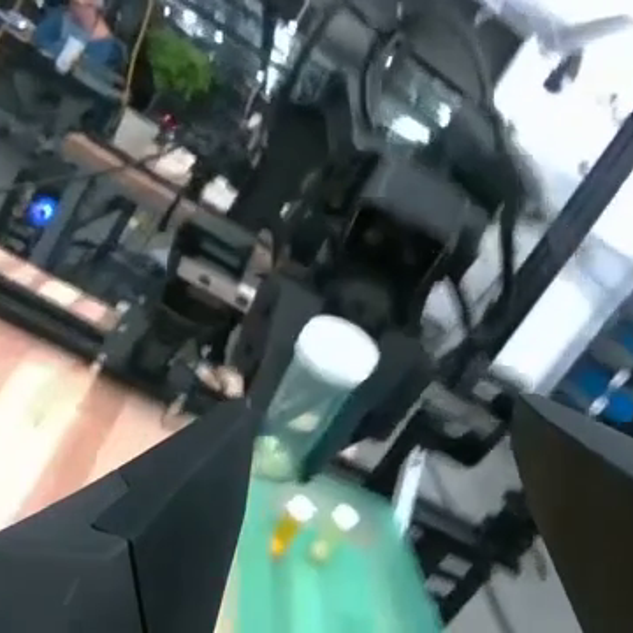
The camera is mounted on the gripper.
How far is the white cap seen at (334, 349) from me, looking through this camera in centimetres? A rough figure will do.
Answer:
About 20 centimeters
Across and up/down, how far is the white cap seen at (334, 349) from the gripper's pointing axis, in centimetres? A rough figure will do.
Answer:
Left 1 centimeter, down 2 centimeters
